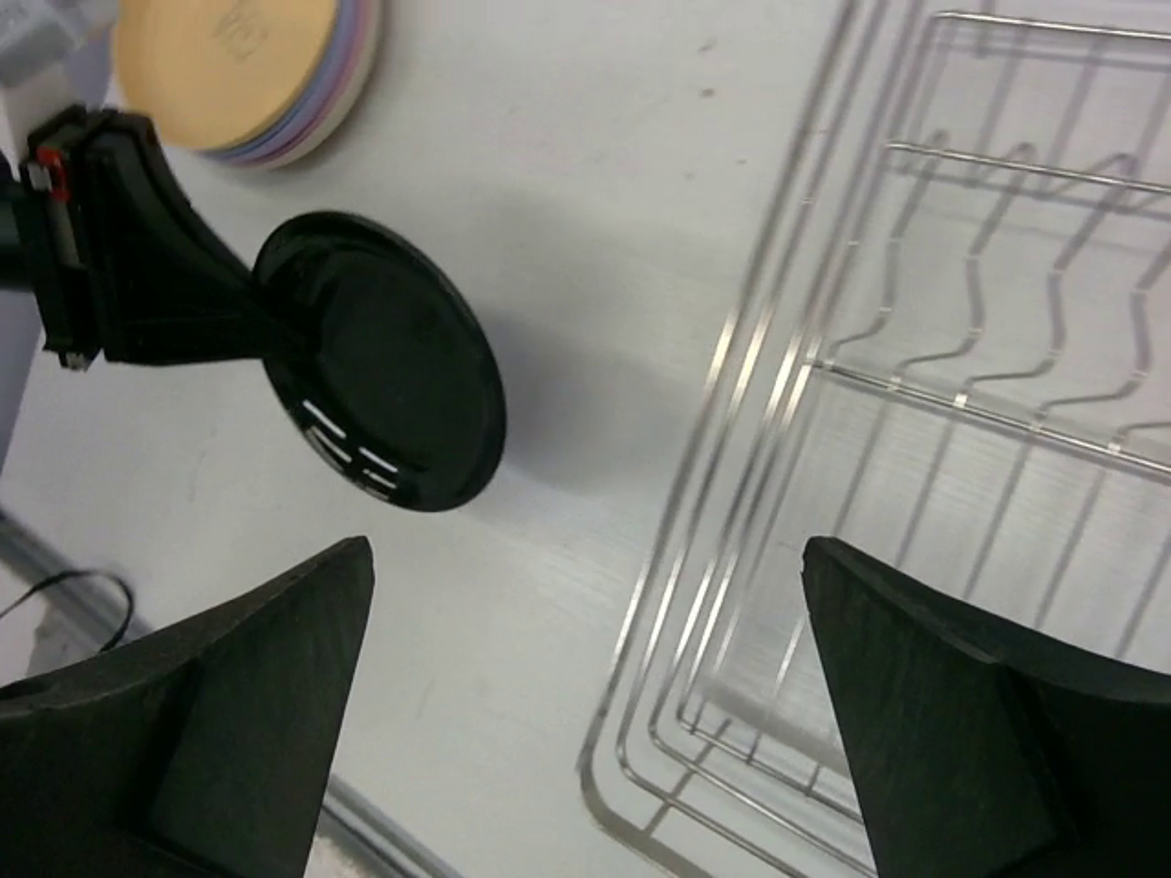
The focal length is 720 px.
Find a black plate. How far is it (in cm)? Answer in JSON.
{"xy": [396, 401], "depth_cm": 35.0}
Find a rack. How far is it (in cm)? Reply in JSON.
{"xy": [937, 392], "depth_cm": 34.0}
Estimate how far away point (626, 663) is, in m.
0.399
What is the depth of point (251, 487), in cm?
53.1
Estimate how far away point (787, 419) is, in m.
0.368
